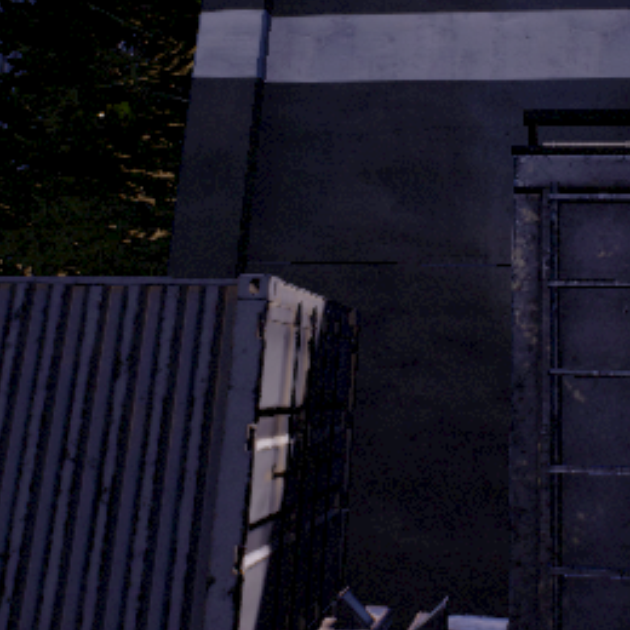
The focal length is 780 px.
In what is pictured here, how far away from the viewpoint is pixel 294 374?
19.9 feet

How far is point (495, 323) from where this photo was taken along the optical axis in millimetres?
9634

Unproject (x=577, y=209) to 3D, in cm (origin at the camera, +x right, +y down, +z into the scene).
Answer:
(161, -64, 454)

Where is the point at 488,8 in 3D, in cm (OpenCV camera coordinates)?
(236, -423, 1000)

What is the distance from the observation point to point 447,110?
10.1 m

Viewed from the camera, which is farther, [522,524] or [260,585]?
[260,585]

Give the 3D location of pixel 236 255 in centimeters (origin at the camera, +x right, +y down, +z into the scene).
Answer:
(-96, -82, 1048)

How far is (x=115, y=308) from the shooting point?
583cm

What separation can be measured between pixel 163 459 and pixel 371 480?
15.6 feet

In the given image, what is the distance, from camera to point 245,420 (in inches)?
212

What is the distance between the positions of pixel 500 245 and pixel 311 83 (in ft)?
11.5

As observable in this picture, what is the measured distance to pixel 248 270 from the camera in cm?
1064

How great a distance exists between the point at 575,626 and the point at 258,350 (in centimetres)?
252

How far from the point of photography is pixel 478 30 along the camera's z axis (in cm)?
1001

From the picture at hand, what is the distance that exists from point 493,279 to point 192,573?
552cm

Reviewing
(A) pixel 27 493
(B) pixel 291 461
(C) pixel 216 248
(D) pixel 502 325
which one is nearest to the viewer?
(A) pixel 27 493

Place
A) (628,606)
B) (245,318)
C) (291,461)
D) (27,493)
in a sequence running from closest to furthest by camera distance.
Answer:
(628,606) < (245,318) < (27,493) < (291,461)

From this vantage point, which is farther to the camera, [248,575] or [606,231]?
[248,575]

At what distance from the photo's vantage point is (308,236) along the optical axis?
1045cm

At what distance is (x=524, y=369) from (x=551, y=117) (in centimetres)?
175

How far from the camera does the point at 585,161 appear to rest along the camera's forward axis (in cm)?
449

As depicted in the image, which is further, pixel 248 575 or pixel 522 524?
pixel 248 575

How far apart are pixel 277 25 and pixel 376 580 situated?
7369mm
